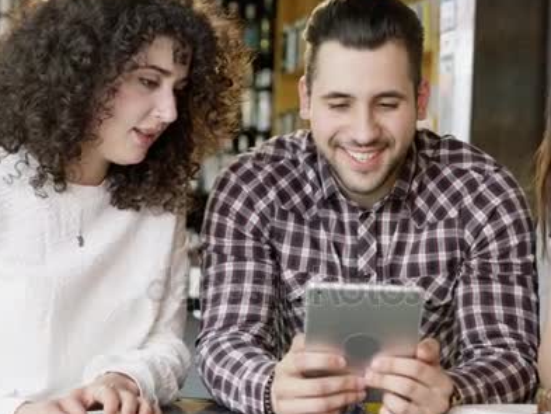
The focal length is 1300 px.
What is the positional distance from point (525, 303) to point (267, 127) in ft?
19.4

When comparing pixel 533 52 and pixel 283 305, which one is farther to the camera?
pixel 533 52

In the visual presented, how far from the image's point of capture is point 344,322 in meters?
1.81

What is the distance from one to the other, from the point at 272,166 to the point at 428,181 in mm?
295

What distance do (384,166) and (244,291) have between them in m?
0.34

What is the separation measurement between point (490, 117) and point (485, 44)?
10.0 inches

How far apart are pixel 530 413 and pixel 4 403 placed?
77 centimetres

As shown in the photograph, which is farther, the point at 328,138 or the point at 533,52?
the point at 533,52

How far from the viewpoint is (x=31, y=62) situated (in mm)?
2300

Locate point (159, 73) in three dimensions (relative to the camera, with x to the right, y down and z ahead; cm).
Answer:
(-20, -23, 226)

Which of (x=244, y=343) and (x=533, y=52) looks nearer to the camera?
(x=244, y=343)

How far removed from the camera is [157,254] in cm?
229

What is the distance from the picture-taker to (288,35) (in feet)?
25.9

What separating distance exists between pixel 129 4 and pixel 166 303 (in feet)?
1.74

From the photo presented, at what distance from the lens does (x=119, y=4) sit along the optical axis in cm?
228

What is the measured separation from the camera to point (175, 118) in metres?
2.27

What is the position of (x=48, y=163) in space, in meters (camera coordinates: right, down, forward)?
(-0.39, -0.07, 2.21)

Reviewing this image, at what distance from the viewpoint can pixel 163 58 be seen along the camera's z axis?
7.40 feet

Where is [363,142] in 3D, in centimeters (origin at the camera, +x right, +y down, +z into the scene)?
(16, -11, 230)

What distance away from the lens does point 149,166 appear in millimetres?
2327

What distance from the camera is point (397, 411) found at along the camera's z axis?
1879mm
